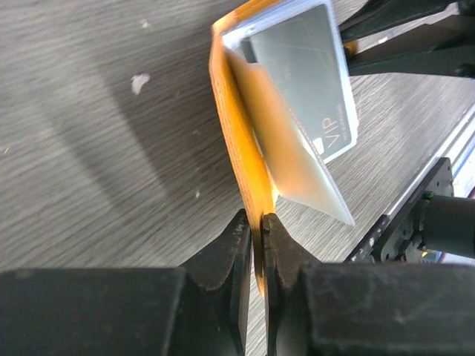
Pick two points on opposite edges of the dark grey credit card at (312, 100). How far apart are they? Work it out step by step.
Actual span ~ 8.5 cm
Edge pixels: (279, 24), (337, 155)
Span in the image = sqrt((337 - 279)**2 + (155 - 24)**2) = 143 px
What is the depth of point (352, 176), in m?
0.278
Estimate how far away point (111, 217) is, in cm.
14.5
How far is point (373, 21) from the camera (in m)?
0.168
